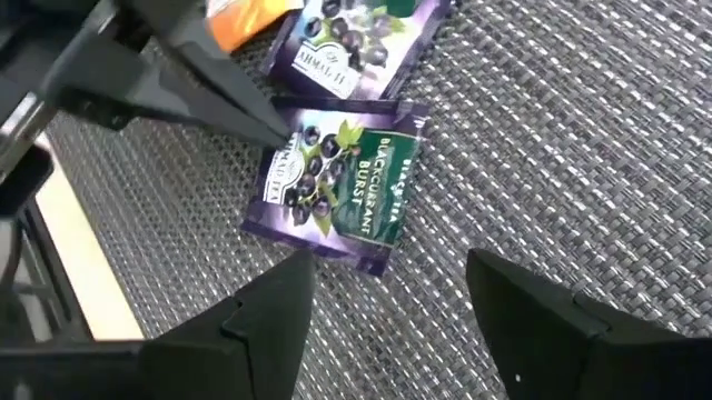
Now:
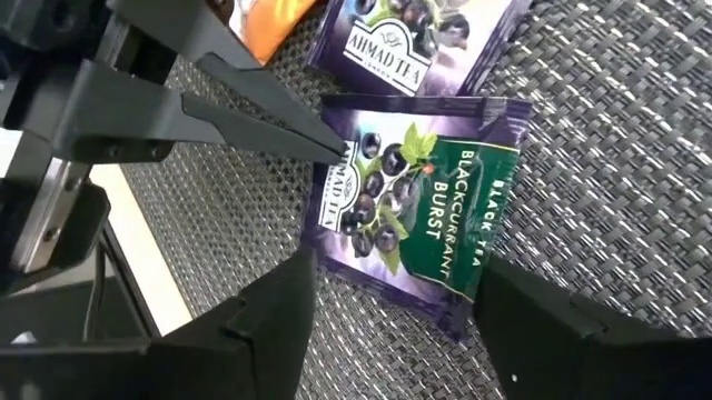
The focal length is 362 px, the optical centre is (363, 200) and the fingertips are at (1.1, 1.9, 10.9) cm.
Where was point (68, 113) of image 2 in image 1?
[58, 65]
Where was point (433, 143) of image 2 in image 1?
[360, 133]
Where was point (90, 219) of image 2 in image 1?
[30, 177]
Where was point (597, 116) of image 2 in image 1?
[475, 111]
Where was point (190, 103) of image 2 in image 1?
[167, 78]
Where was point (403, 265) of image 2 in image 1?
[334, 227]
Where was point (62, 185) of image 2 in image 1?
[19, 136]
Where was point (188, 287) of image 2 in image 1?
[125, 269]
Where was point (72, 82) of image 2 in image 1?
[68, 42]
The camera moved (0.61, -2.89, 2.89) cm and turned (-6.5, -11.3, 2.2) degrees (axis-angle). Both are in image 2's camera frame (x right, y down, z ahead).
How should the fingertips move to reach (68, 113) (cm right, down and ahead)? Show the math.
Match in image 1: (58, 65)
Lens distortion: small
With the camera's turn undone = (58, 65) rotated by (6.5, 11.3, -2.2) degrees = (149, 47)
Parallax in x = 149 − 68 = 81 px
Pixels from centre = 149 − 363 = -214 px
Depth = (focal length × move right − pixels from centre × move ahead) / parallax = (362 × 0.61 − (-214) × 2.89) / 81 = (220.82 − (-618.46)) / 81 = 839.28 / 81 = 10.4 cm
Right of the camera = (x − centre x) × depth / focal length = (68 − 363) × 10.4 / 362 = -8.5 cm
Down from the camera = (y − centre y) × depth / focal length = (113 − 200) × 10.4 / 362 = -2.5 cm
Offset = (right, down, depth) − fingertips = (-8.5, -2.5, 10.4) − (1.1, 1.9, 10.9) = (-9.6, -4.4, -0.5) cm
Is that point where the fingertips would close? no
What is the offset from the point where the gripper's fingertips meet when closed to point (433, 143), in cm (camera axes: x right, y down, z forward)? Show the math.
Match in image 1: (360, 133)
Lens distortion: small
With the camera's turn undone = (360, 133) rotated by (6.5, 11.3, -2.2) degrees = (430, 86)
Parallax in y = 86 − 143 = -57 px
Pixels from centre = 86 − 200 = -114 px
Depth = (focal length × move down − pixels from centre × move ahead) / parallax = (362 × (-2.89) − (-114) × 2.89) / (-57) = (-1046.18 − (-329.46)) / (-57) = -716.72 / (-57) = 12.6 cm
Right of the camera = (x − centre x) × depth / focal length = (433 − 363) × 12.6 / 362 = 2.4 cm
Down from the camera = (y − centre y) × depth / focal length = (143 − 200) × 12.6 / 362 = -2.0 cm
Offset = (right, down, depth) − fingertips = (2.4, -2.0, 12.6) − (1.1, 1.9, 10.9) = (1.3, -3.9, 1.7) cm
Is that point where the fingertips would close? no
